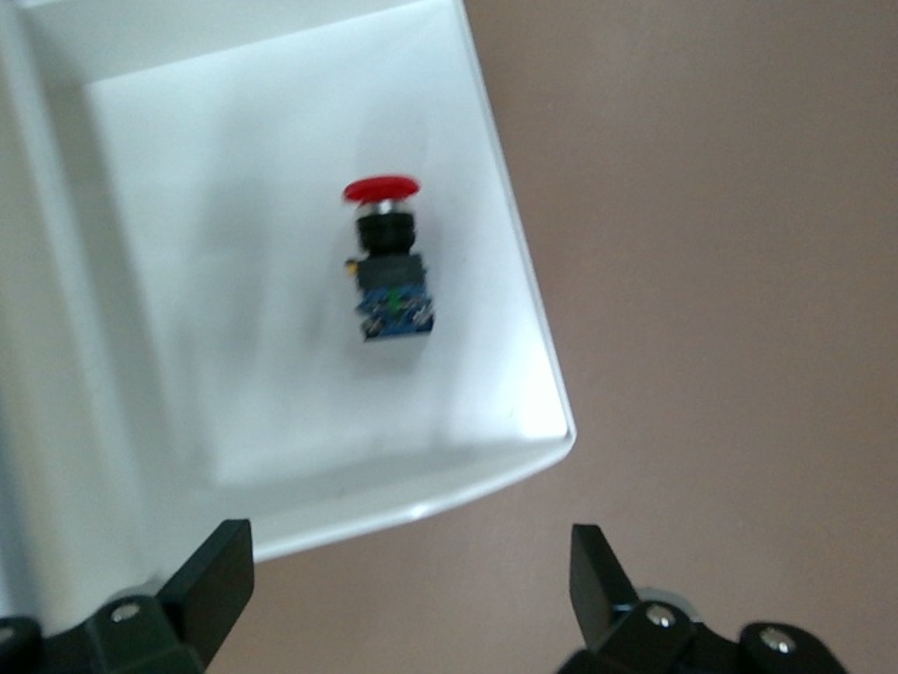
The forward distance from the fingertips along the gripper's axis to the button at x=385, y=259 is 12 cm.
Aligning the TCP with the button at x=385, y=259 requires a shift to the left.
